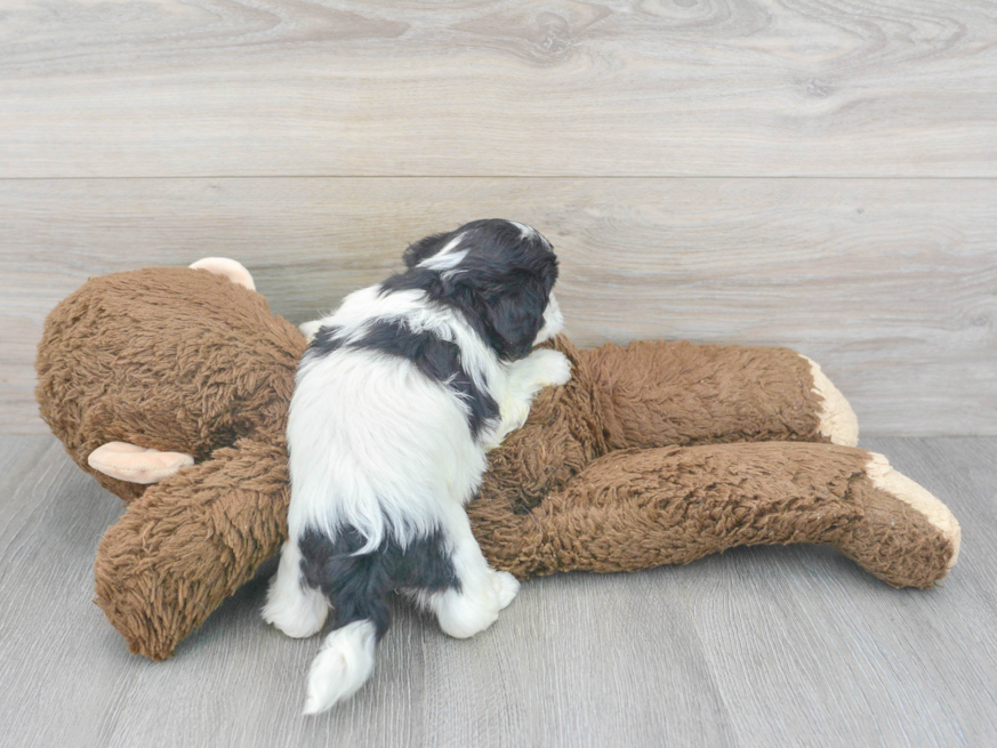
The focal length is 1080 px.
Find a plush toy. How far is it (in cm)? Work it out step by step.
Location: (537, 500)
Edges: (43, 418), (955, 521)
Apparent size = √((955 − 43)² + (521 − 418)²) = 918 px
Physical size ≈ 64.2 cm
Depth = focal length × physical size / apparent size = 1080 × 64.2 / 918 = 75.5 cm
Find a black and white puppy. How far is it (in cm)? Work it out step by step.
Location: (410, 442)
Edges: (307, 713), (492, 219)
Apparent size = √((492 − 307)² + (713 − 219)²) = 528 px
Physical size ≈ 33.9 cm
Depth = focal length × physical size / apparent size = 1080 × 33.9 / 528 = 69.3 cm
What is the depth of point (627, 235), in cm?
87.4
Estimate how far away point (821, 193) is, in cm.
85.8
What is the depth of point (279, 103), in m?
0.836
